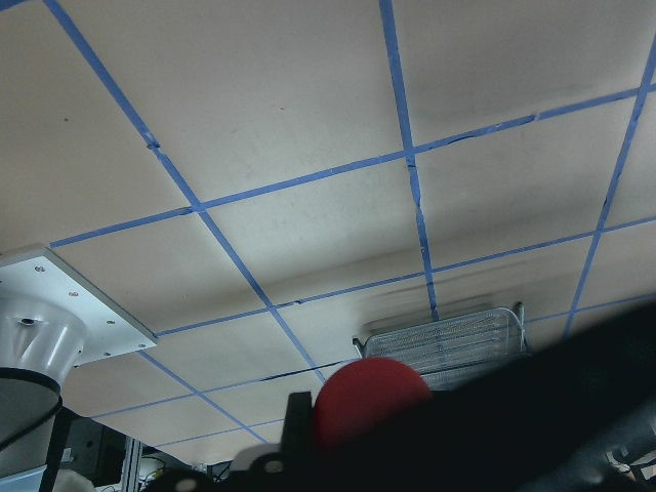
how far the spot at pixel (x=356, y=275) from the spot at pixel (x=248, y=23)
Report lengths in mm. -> 381 mm
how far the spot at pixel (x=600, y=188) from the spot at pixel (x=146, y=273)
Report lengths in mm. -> 580 mm
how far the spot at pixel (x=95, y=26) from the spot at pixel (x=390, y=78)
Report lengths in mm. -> 244 mm
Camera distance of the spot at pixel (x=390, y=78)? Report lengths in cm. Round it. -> 43 cm
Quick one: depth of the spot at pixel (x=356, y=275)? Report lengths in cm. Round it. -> 67 cm
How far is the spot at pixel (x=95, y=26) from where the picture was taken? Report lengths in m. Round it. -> 0.36 m
